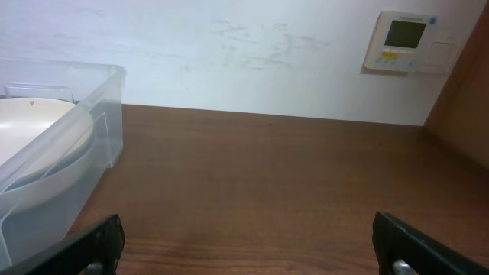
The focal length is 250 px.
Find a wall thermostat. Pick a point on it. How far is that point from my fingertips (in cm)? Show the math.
Where the fingertips would meet: at (241, 227), depth ~ 9.5 cm
Wall thermostat: at (411, 48), depth ~ 58.2 cm
Ahead = object depth - fingertip depth = 58.2 - 9.5 = 48.7 cm
Right of the fingertips ~ 40.1 cm
Down from the fingertips ~ -24.4 cm
Distance = sqrt(ahead**2 + right**2 + down**2) = sqrt(48.7**2 + 40.1**2 + (-24.4)**2) = 67.6 cm
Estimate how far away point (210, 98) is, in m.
0.613
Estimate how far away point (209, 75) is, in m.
0.587
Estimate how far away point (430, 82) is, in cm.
62.8
